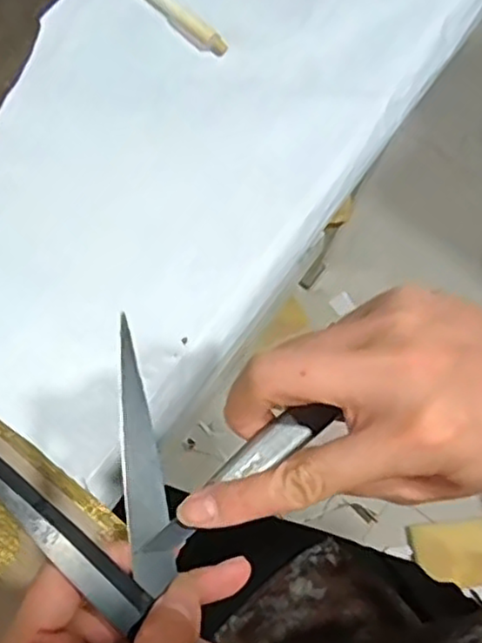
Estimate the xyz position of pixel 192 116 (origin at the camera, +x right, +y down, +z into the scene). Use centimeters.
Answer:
(-3.6, -13.4, 51.1)

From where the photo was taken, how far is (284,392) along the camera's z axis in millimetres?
252

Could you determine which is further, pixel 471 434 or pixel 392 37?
pixel 392 37

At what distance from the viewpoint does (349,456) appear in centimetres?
24.6

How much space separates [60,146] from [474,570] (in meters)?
0.902

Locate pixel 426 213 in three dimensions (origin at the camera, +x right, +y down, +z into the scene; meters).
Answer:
(0.317, -0.175, 1.367)

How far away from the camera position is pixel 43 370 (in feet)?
1.391

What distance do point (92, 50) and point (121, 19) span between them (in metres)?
0.034

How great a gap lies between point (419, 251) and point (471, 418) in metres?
1.117

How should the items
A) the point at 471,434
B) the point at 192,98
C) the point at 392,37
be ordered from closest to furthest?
the point at 471,434 < the point at 192,98 < the point at 392,37

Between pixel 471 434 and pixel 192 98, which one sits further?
pixel 192 98

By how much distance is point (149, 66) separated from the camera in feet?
1.734

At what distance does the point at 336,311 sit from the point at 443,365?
104.1 centimetres

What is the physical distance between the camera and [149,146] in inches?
19.71

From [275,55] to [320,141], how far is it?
72 millimetres

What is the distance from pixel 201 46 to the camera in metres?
0.542

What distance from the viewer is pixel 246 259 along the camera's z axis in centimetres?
48.3

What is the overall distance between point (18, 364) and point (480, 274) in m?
1.073

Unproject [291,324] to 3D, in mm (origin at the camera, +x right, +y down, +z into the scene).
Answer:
(80, 13, 1248)

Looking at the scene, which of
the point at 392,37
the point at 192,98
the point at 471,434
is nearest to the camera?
the point at 471,434

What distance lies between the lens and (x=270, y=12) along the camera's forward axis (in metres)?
0.556

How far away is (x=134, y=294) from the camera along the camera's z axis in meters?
0.460
